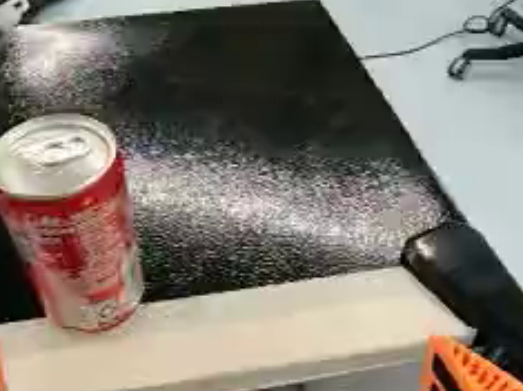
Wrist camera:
[request] Need the can's length.
[reply] Best guess, 110 mm.
[request] gripper aperture needed for the can?
[reply] Looks like 55 mm.
[request] Guess how far the can is from the lens.
[reply] I'd say 225 mm.
